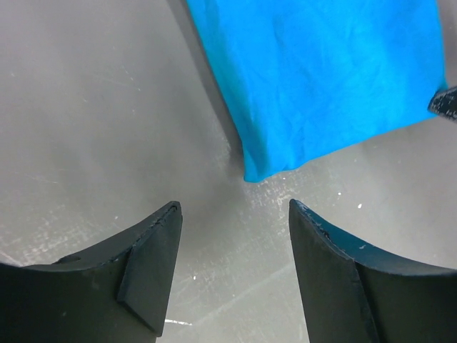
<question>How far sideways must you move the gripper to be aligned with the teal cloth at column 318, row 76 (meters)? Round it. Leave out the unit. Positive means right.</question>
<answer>0.05</answer>
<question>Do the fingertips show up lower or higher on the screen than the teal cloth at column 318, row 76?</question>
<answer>lower</answer>
